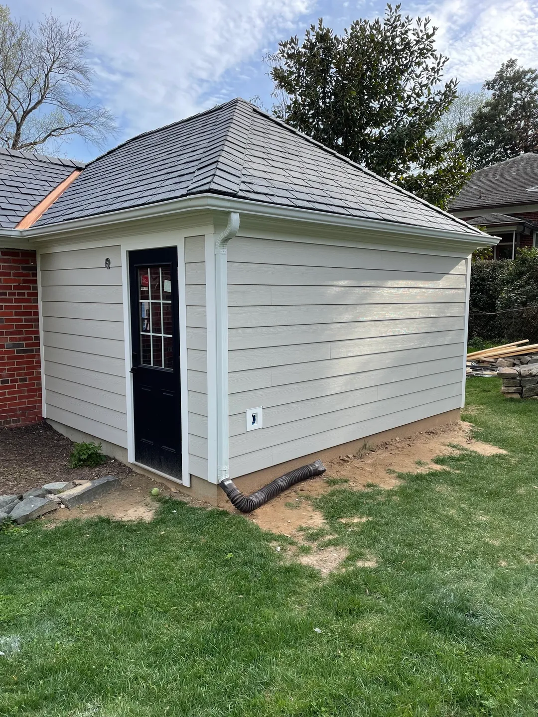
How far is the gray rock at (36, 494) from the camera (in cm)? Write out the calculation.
Endpoints: (21, 494), (47, 492)
Real span ≈ 23.9 cm
Span in the image = √((47 − 21)² + (494 − 492)²) = 26 px
Focal length ≈ 520 px
Depth = focal length × real span / span in the image = 520 × 23.9 / 26 = 478.0 cm
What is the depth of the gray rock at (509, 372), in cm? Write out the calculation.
Endpoints: (497, 373), (518, 372)
Real span ≈ 37.3 cm
Span in the image = √((518 − 497)² + (373 − 372)²) = 21 px
Depth = focal length × real span / span in the image = 520 × 37.3 / 21 = 923.6 cm
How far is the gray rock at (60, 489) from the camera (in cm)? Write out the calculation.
Endpoints: (42, 489), (74, 485)
Real span ≈ 30.2 cm
Span in the image = √((74 − 42)² + (489 − 485)²) = 32 px
Depth = focal length × real span / span in the image = 520 × 30.2 / 32 = 490.8 cm
